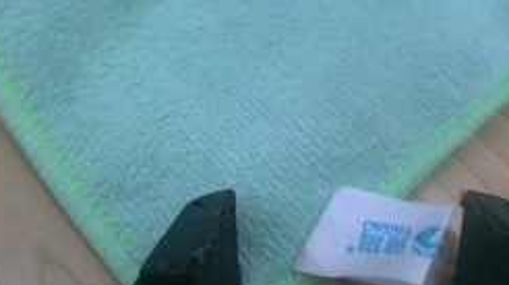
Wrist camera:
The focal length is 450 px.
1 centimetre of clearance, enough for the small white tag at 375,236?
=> No
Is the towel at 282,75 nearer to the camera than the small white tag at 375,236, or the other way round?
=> The small white tag
